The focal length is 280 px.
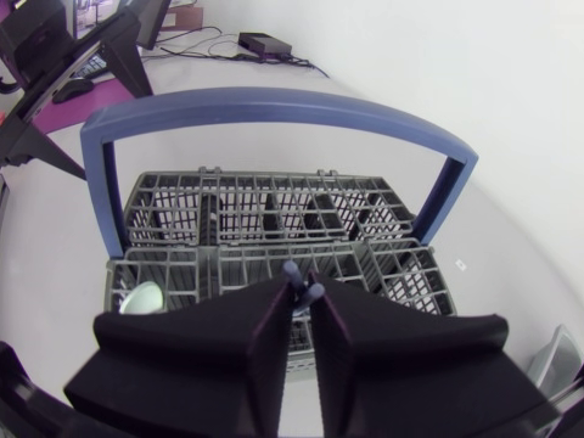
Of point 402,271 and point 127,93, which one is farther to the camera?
point 127,93

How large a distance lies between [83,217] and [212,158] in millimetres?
218

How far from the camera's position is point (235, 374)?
0.140ft

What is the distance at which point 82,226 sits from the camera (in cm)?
27.9

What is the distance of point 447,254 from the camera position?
1.207 feet

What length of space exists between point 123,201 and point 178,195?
0.197m

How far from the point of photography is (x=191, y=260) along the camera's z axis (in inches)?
6.22

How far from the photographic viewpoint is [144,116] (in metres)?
0.086

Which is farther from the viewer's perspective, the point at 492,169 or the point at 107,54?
the point at 492,169

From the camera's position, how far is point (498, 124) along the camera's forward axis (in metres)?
0.455

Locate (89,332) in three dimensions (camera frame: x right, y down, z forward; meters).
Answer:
(-0.200, 0.114, 0.202)

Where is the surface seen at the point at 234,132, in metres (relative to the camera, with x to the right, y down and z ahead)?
(-0.107, -0.158, 0.482)

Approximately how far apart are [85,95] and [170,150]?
38.5 centimetres

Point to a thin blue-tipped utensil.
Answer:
[297,280]

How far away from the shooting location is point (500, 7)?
1.067 ft

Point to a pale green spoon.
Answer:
(145, 298)

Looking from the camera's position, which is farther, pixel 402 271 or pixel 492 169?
pixel 492 169

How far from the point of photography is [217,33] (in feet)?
3.618

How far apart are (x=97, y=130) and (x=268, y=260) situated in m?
0.117
